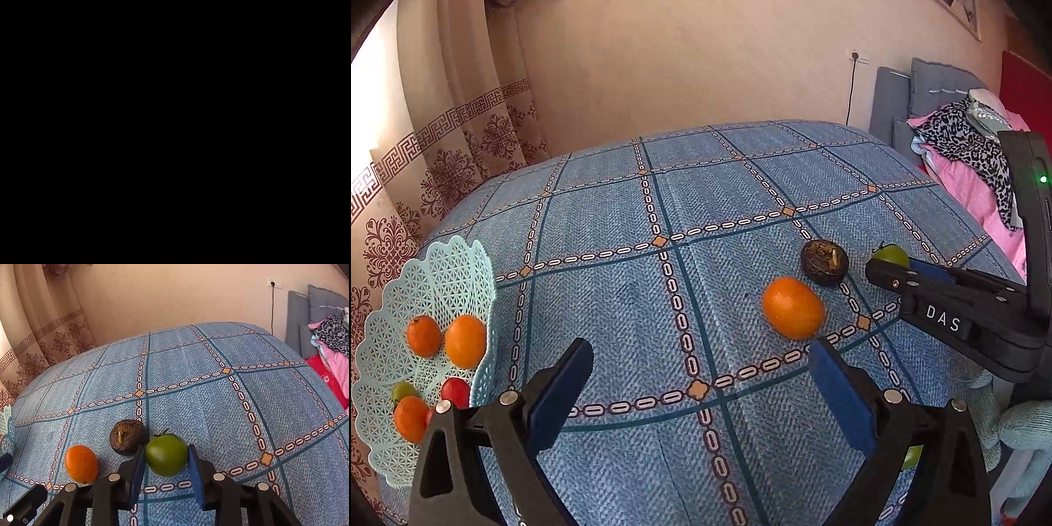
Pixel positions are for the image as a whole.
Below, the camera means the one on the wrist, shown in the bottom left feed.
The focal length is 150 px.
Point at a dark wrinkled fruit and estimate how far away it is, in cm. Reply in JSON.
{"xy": [127, 437], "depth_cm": 14.1}
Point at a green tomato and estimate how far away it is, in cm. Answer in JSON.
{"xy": [167, 459], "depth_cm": 10.5}
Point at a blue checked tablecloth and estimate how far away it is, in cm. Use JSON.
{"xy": [216, 408], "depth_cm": 16.3}
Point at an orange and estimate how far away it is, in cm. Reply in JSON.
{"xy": [81, 464], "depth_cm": 12.0}
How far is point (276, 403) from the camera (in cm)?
14.6
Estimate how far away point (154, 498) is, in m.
0.116
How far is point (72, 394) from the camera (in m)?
0.249
